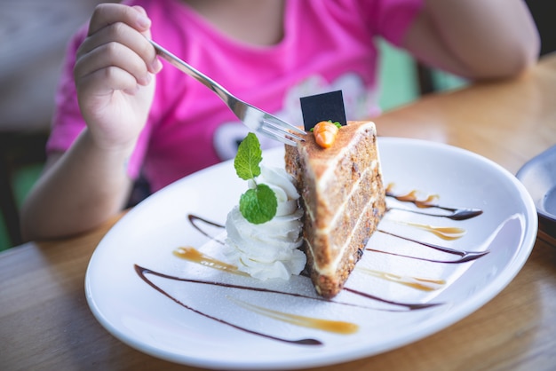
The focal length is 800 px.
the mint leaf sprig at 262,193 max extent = 5.1 centimeters
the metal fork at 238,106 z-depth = 48.0 centimeters
